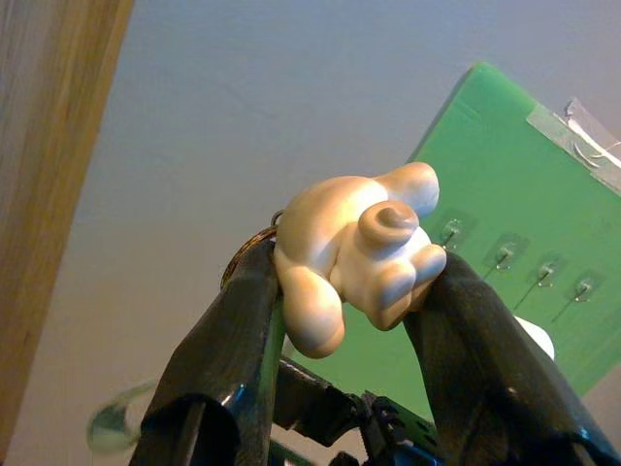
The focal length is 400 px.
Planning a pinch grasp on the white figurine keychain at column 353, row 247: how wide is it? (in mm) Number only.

34

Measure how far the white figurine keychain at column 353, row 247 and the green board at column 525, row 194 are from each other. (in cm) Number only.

43.8

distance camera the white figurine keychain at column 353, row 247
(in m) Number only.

0.082

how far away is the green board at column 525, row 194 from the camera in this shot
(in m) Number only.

0.448

